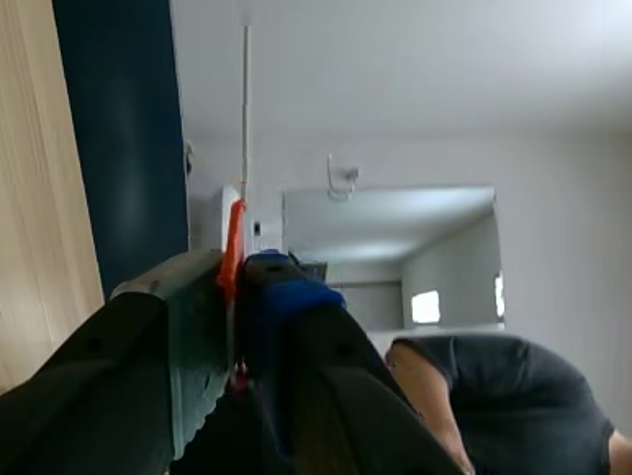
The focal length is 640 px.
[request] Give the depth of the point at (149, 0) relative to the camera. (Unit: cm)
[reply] 55.7 centimetres
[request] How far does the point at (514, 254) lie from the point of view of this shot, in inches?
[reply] 109.8 inches
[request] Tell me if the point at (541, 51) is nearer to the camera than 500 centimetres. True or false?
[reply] true
